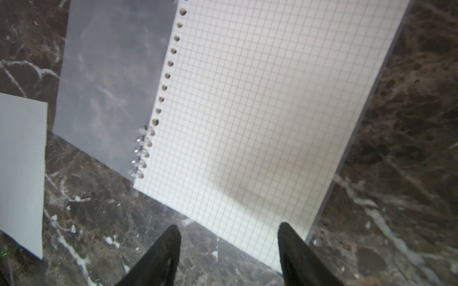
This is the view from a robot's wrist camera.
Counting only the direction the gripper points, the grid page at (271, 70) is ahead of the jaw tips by 62mm.
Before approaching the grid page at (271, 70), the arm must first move 30mm right and 79mm up.
